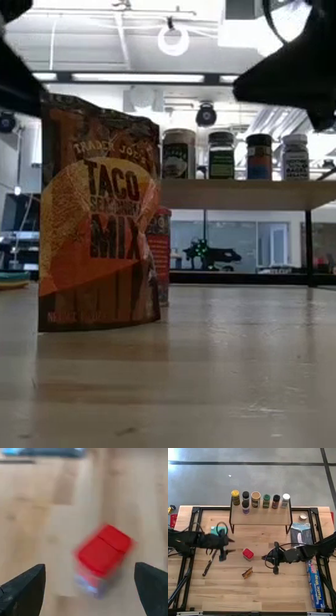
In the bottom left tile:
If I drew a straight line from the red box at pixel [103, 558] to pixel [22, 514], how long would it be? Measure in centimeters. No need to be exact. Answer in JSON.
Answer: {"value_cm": 22}
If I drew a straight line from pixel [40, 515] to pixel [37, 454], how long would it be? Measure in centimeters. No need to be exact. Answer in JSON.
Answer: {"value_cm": 21}
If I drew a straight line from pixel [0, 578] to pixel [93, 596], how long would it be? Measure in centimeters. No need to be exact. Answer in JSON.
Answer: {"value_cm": 15}
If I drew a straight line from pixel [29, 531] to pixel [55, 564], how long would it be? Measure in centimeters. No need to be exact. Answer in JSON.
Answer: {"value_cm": 9}
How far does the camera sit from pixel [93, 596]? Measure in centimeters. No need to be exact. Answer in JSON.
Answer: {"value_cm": 27}
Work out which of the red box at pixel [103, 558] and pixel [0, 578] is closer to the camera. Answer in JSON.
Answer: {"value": "red box at pixel [103, 558]"}
